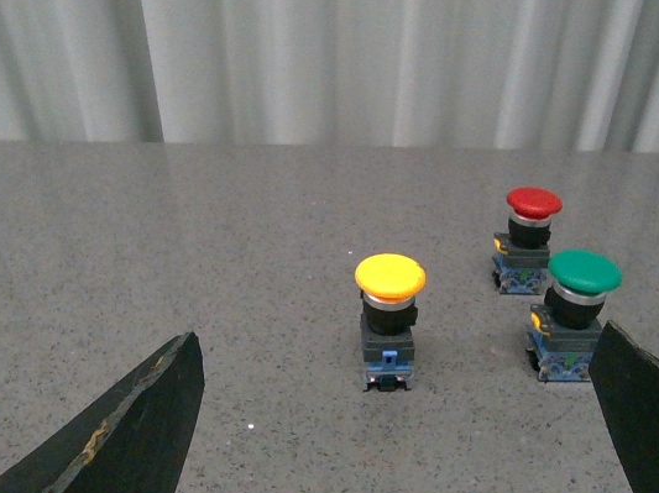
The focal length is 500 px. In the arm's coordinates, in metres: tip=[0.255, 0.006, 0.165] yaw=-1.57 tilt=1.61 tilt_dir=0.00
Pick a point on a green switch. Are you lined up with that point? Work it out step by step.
Green switch: at (574, 328)
Where the gripper would land if lowered straight down: below the image
Offset right in the image ≈ 0.124 m
Offset up in the image ≈ 0.142 m
Image right, in the arm's axes = (cos(yaw), sin(yaw)) = (cos(-1.57), sin(-1.57)) = (0.001, -1.000)
Image up, in the arm's axes = (-sin(yaw), cos(yaw)) = (1.000, 0.001)
Move = offset right · image right + offset up · image up = 0.124 · (0.001, -1.000) + 0.142 · (1.000, 0.001) = (0.142, -0.124) m
New position = tip + move = (0.255, 0.006) + (0.142, -0.124) = (0.397, -0.118) m
Length of the move = √(0.142² + (-0.124)²) = 0.189 m
Lined up (within 0.02 m)? 0.189 ≥ 0.02, so no
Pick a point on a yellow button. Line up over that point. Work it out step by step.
Yellow button: at (391, 319)
Where the gripper would land if lowered straight down: below the image
Offset right in the image ≈ 0.018 m
Offset up in the image ≈ 0.137 m
Image right, in the arm's axes = (cos(yaw), sin(yaw)) = (cos(-1.57), sin(-1.57)) = (0.001, -1.000)
Image up, in the arm's axes = (-sin(yaw), cos(yaw)) = (1.000, 0.001)
Move = offset right · image right + offset up · image up = 0.018 · (0.001, -1.000) + 0.137 · (1.000, 0.001) = (0.137, -0.018) m
New position = tip + move = (0.255, 0.006) + (0.137, -0.018) = (0.392, -0.012) m
Length of the move = √(0.137² + (-0.018)²) = 0.138 m
Lined up before the move (within 0.02 m)? 0.138 ≥ 0.02, so no
